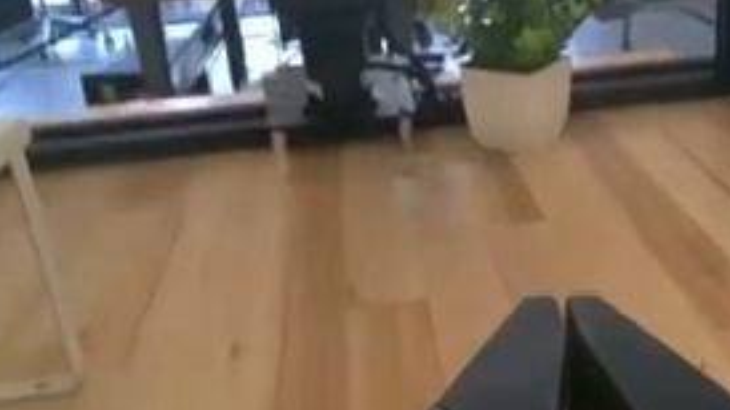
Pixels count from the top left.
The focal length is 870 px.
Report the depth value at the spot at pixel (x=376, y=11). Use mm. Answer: 715 mm.
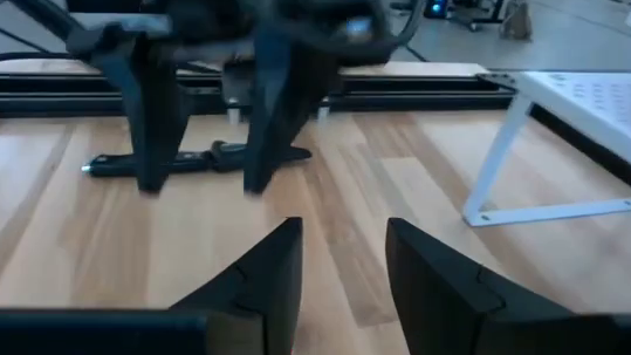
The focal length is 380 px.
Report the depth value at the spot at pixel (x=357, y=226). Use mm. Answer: 321 mm.
